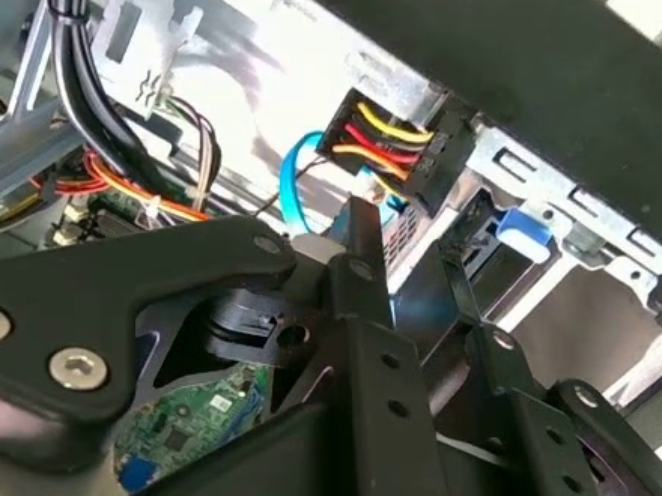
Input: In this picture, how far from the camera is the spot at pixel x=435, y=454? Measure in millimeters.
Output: 75 mm.
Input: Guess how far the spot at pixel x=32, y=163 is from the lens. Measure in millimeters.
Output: 271 mm.
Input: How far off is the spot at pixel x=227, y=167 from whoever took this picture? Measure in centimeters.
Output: 35.5 cm.
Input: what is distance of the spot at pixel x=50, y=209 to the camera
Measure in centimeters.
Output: 36.6 cm.
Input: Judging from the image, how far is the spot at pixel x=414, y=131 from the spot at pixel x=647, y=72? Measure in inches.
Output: 2.3 in.
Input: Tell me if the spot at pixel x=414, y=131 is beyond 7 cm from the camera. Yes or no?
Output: Yes.
